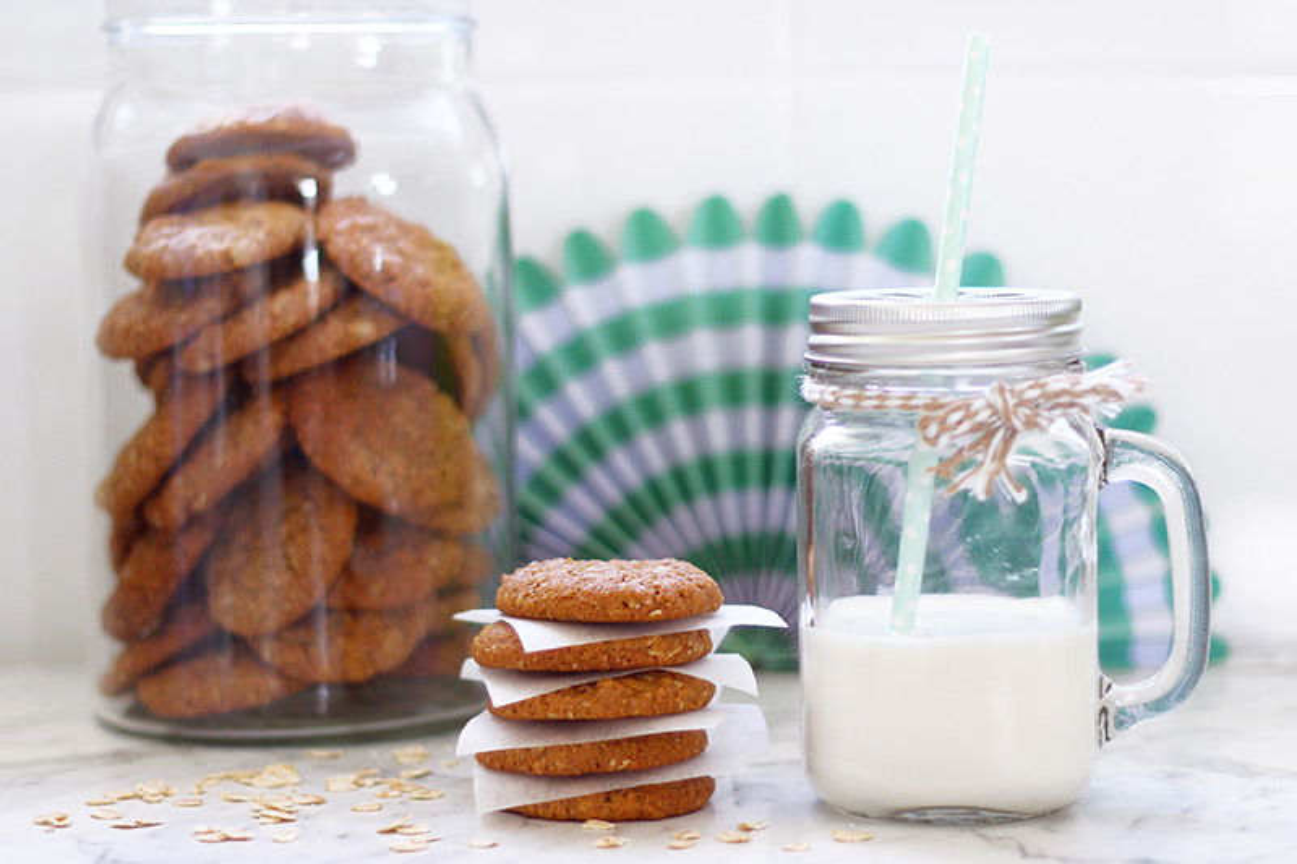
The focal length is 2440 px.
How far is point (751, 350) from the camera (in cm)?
83.0
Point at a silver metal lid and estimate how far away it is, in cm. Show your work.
Location: (944, 328)
Edge pixels: (811, 331), (1080, 325)
Span in pixels = sqrt((1080 - 811)**2 + (331 - 325)**2) = 269 px
True span ~ 6.8 cm
Distance from the camera = focal length * true span / span in pixels = 2440 * 6.8 / 269 = 61.7 cm
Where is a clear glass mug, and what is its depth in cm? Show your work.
Location: (978, 566)
Edge pixels: (954, 303), (983, 819)
Span in pixels = sqrt((983 - 954)**2 + (819 - 303)**2) = 517 px
True span ~ 13.3 cm
Distance from the camera = focal length * true span / span in pixels = 2440 * 13.3 / 517 = 62.8 cm
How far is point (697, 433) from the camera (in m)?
0.832
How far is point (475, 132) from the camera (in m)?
0.786
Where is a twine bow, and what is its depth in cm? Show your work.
Location: (989, 419)
Edge pixels: (808, 399), (1142, 389)
Span in pixels = sqrt((1142 - 808)**2 + (399 - 389)**2) = 334 px
True span ~ 8.4 cm
Distance from the camera = focal length * true span / span in pixels = 2440 * 8.4 / 334 = 61.4 cm
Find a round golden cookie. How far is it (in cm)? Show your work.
Location: (589, 655)
Edge pixels: (474, 654), (710, 650)
Span in pixels = sqrt((710 - 474)**2 + (654 - 650)**2) = 236 px
True span ~ 6.2 cm
Distance from the camera = focal length * true span / span in pixels = 2440 * 6.2 / 236 = 64.1 cm
